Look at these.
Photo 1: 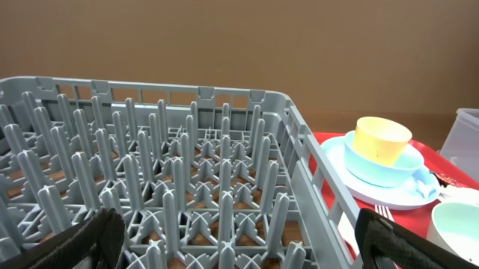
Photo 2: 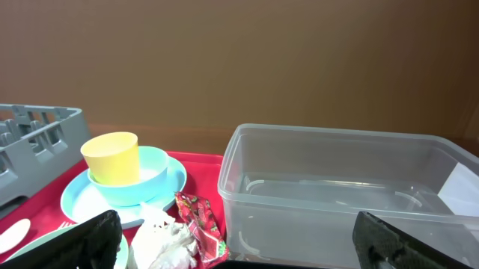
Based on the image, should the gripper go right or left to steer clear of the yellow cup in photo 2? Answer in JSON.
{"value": "right"}
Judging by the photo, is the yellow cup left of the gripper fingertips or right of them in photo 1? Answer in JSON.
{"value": "right"}
